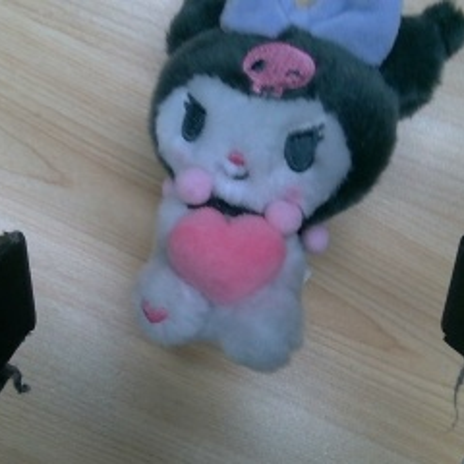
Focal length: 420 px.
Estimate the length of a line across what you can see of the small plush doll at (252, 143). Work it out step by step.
Physical size ≈ 6.4 cm
Opposite edges: (155, 91), (357, 201)
Apparent size = √((357 − 155)² + (201 − 91)²) = 230 px
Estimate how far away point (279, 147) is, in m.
0.109
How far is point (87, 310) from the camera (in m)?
0.159
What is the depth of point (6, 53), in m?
0.152
